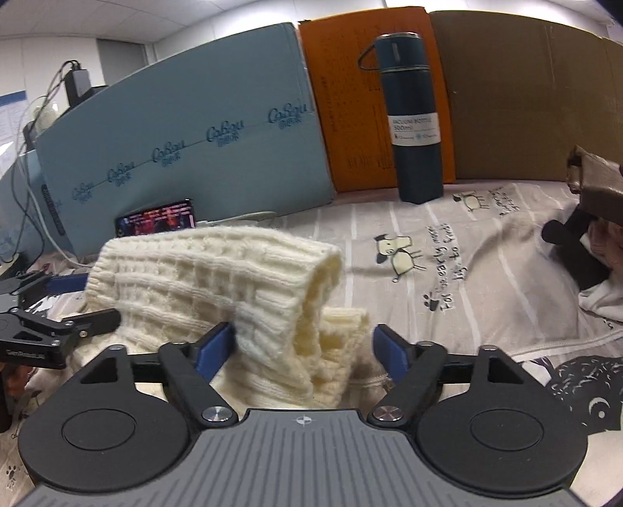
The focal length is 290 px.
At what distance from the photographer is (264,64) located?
0.32 metres

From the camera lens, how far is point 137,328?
16.4cm

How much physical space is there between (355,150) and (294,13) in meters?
3.98

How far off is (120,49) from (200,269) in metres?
4.39

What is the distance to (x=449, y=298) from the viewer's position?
18.1 centimetres

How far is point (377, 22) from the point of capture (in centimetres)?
30.0

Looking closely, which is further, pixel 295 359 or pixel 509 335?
pixel 509 335

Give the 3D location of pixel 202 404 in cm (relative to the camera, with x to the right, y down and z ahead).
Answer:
(-2.4, 3.5, 6.0)

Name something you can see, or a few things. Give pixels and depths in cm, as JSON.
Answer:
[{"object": "printed bedsheet", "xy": [448, 242], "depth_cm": 22.2}]

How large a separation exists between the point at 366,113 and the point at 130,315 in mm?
393

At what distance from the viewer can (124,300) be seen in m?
0.18

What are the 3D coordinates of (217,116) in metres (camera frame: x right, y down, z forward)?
(-0.114, -0.191, 0.346)

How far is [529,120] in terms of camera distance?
304 mm

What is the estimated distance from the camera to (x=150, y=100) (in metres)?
0.32

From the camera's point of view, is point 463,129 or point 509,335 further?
point 463,129

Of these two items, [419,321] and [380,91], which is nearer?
[419,321]

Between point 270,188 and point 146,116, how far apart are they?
0.21 m

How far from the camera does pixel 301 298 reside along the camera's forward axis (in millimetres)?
115
